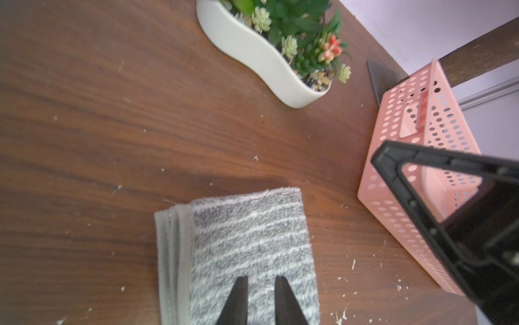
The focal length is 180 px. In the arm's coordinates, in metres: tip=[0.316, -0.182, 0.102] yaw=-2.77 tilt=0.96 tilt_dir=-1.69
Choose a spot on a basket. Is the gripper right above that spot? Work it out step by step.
Basket: at (420, 115)
Going straight down, the gripper lands at: (221, 269)
Offset right in the picture ≈ 0.223 m
Offset up in the picture ≈ 0.163 m
Picture right, in the arm's axes = (cos(yaw), sin(yaw)) = (cos(-2.77), sin(-2.77)) = (-0.932, -0.363)
Picture up, in the arm's axes = (-sin(yaw), cos(yaw)) = (0.363, -0.932)
Move = offset right · picture right + offset up · picture up = 0.223 · (-0.932, -0.363) + 0.163 · (0.363, -0.932) = (-0.149, -0.233) m
New position = tip + move = (0.316, -0.182) + (-0.149, -0.233) = (0.167, -0.415) m
Length of the move = √((-0.149)² + (-0.233)²) = 0.277 m
Lined up (within 0.02 m)? 0.277 ≥ 0.02, so no
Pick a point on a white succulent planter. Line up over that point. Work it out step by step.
White succulent planter: at (231, 36)
Going straight down, the gripper lands at: (221, 269)
Offset right in the picture ≈ -0.014 m (measured parallel to the ground, though from here the point appears right of the landing spot)
Offset up in the picture ≈ 0.190 m
Picture right, in the arm's axes = (cos(yaw), sin(yaw)) = (cos(-2.77), sin(-2.77)) = (-0.932, -0.363)
Picture up, in the arm's axes = (-sin(yaw), cos(yaw)) = (0.363, -0.932)
Move = offset right · picture right + offset up · picture up = -0.014 · (-0.932, -0.363) + 0.190 · (0.363, -0.932) = (0.082, -0.172) m
New position = tip + move = (0.316, -0.182) + (0.082, -0.172) = (0.398, -0.354) m
Length of the move = √(0.082² + (-0.172)²) = 0.191 m
Lined up before moving (within 0.02 m)? 0.191 ≥ 0.02, so no
